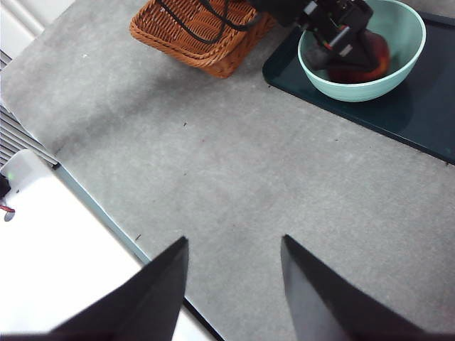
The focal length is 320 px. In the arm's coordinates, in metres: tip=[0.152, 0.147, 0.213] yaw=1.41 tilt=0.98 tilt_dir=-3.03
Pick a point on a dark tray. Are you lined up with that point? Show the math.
Dark tray: pixel (414, 114)
Going straight down, the gripper lands at: (314, 315)
Gap right in the image ≈ 0.124 m
Gap up in the image ≈ 0.182 m
Image right, in the arm's axes = (cos(yaw), sin(yaw)) = (cos(1.41), sin(1.41)) = (0.160, 0.987)
Image up, in the arm's axes = (-sin(yaw), cos(yaw)) = (-0.987, 0.160)
Move = gap right · image right + gap up · image up = 0.124 · (0.160, 0.987) + 0.182 · (-0.987, 0.160) = (-0.160, 0.152) m
New position = tip + move = (0.152, 0.147) + (-0.160, 0.152) = (-0.008, 0.299) m
Length of the move = √((-0.160)² + 0.152²) = 0.221 m
Lined up (within 0.02 m)? 0.221 ≥ 0.02, so no
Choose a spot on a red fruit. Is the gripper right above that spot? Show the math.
Red fruit: pixel (338, 76)
Going straight down, the gripper lands at: (314, 315)
Gap right in the image ≈ 0.061 m
Gap up in the image ≈ 0.230 m
Image right, in the arm's axes = (cos(yaw), sin(yaw)) = (cos(1.41), sin(1.41)) = (0.160, 0.987)
Image up, in the arm's axes = (-sin(yaw), cos(yaw)) = (-0.987, 0.160)
Move = gap right · image right + gap up · image up = 0.061 · (0.160, 0.987) + 0.230 · (-0.987, 0.160) = (-0.217, 0.097) m
New position = tip + move = (0.152, 0.147) + (-0.217, 0.097) = (-0.065, 0.244) m
Length of the move = √((-0.217)² + 0.097²) = 0.238 m
Lined up (within 0.02 m)? 0.238 ≥ 0.02, so no
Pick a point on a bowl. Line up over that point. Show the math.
Bowl: pixel (394, 20)
Going straight down, the gripper lands at: (314, 315)
Gap right in the image ≈ 0.125 m
Gap up in the image ≈ 0.274 m
Image right, in the arm's axes = (cos(yaw), sin(yaw)) = (cos(1.41), sin(1.41)) = (0.160, 0.987)
Image up, in the arm's axes = (-sin(yaw), cos(yaw)) = (-0.987, 0.160)
Move = gap right · image right + gap up · image up = 0.125 · (0.160, 0.987) + 0.274 · (-0.987, 0.160) = (-0.250, 0.167) m
New position = tip + move = (0.152, 0.147) + (-0.250, 0.167) = (-0.098, 0.314) m
Length of the move = √((-0.250)² + 0.167²) = 0.301 m
Lined up before moving (within 0.02 m)? 0.301 ≥ 0.02, so no
